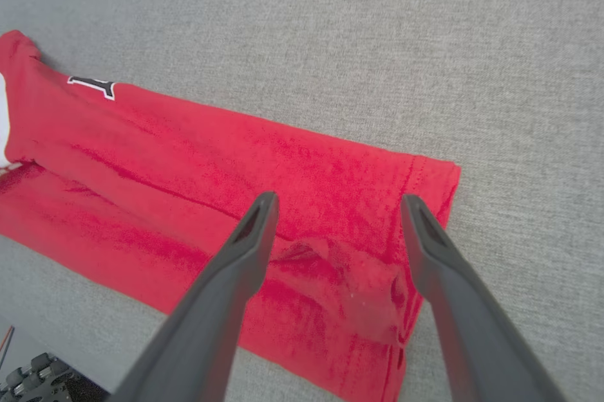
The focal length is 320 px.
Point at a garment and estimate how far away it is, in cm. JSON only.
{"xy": [143, 166], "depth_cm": 20.1}
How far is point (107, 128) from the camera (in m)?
0.213
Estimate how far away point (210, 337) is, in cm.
6.2
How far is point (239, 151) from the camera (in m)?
0.182
